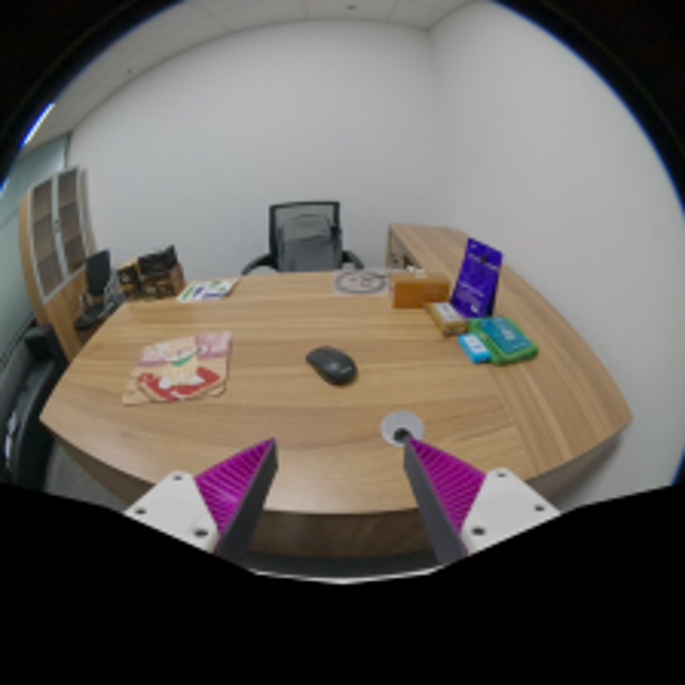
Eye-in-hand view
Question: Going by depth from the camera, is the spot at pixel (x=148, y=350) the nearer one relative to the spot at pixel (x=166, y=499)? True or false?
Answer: False.

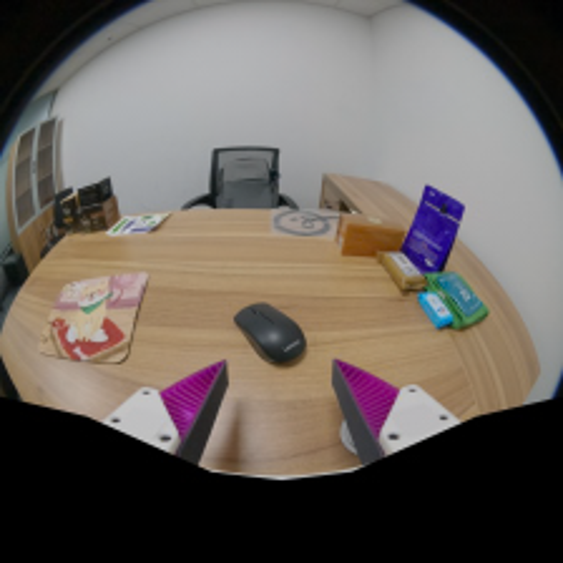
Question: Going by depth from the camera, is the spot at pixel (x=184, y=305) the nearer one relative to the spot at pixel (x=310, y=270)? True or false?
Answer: True.

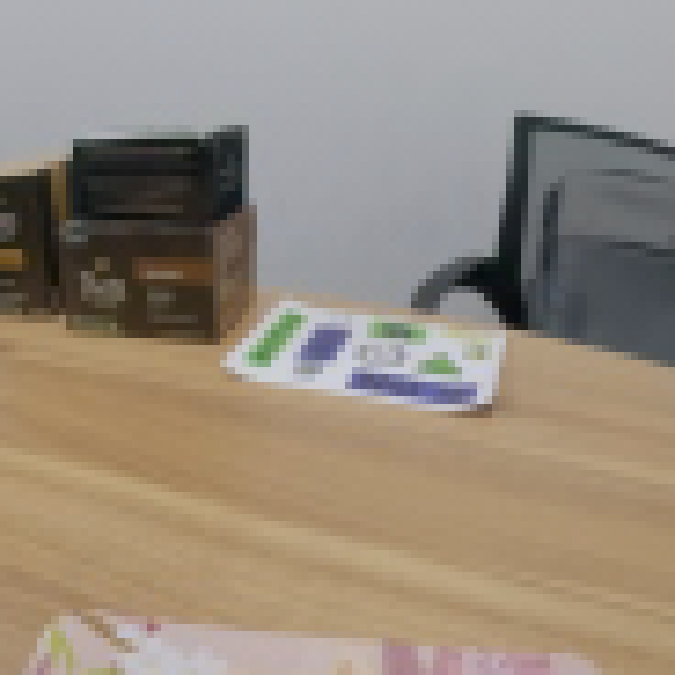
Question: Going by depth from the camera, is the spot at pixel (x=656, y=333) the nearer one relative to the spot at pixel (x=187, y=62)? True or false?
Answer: True.

